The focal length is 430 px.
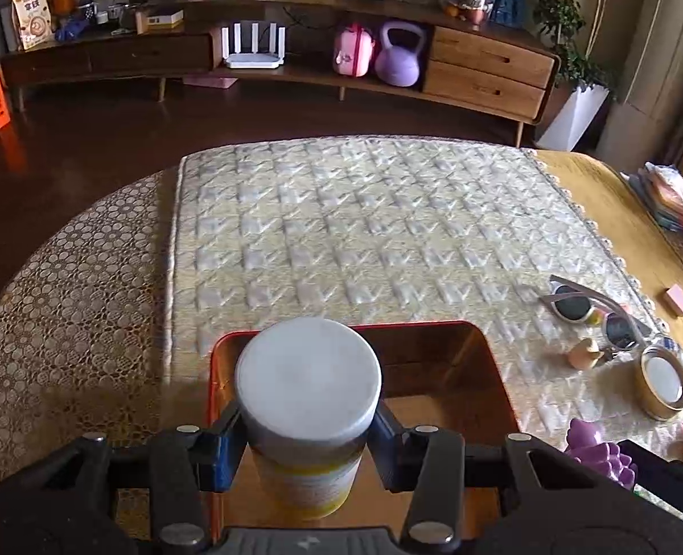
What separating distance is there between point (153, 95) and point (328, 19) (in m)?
0.84

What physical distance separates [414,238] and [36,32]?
209.0 centimetres

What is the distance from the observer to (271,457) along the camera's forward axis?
111 mm

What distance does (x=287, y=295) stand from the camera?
362 millimetres

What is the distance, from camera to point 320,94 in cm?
177.4

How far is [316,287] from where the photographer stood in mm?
371

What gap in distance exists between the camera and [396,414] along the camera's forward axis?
0.29m

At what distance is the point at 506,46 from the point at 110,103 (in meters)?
1.69

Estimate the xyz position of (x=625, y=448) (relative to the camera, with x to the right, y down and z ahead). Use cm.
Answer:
(12.9, 7.2, 14.8)

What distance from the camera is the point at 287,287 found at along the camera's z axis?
367mm

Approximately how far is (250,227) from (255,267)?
0.05 meters

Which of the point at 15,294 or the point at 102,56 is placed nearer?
the point at 15,294

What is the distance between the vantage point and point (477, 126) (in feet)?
5.49

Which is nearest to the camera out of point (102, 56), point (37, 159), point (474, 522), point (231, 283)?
point (474, 522)

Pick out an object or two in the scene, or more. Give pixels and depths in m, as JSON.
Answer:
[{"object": "quilted mat", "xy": [368, 234], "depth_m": 0.429}, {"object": "red tray", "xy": [493, 365], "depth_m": 0.262}, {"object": "small pale ball", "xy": [584, 354], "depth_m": 0.328}, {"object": "white-capped bottle", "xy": [308, 411], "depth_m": 0.107}]

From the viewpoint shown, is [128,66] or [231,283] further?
[128,66]

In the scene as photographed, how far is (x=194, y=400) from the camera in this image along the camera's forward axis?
28.5 centimetres

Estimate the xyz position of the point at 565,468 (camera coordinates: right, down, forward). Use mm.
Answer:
(48, 39, 74)
